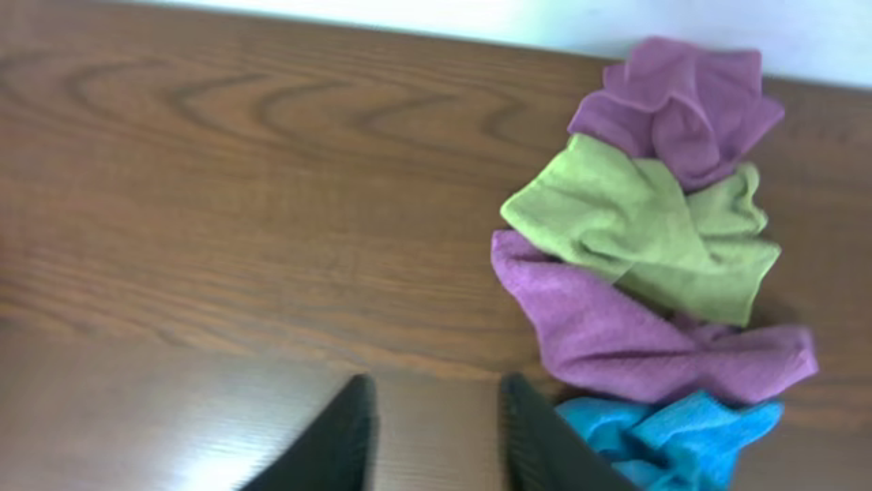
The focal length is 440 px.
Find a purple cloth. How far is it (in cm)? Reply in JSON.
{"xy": [634, 356], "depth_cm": 37.7}
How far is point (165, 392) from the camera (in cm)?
41.6
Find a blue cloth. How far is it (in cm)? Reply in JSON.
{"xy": [671, 445], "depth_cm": 36.8}
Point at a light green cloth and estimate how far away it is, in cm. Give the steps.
Position in the image: (604, 212)
Edges: (548, 165), (772, 263)
Span in pixels = √((772 − 548)² + (263 − 165)²) = 244 px
Real span ≈ 23.2 cm
Depth = focal length × real span ÷ span in pixels = 440 × 23.2 ÷ 244 = 41.8 cm
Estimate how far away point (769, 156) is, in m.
0.457
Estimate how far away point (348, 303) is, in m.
0.430
